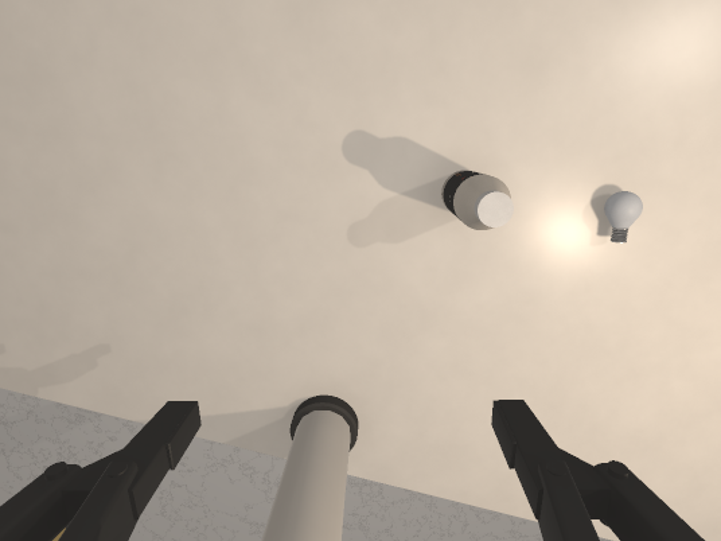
what is distance of the bulb near (622, 213) to the camera -> 43.5 cm
what is distance of the bottle near (478, 199) to the camera -> 34.6 cm
what is distance of the spot at (486, 121) to the camera -> 44.8 cm
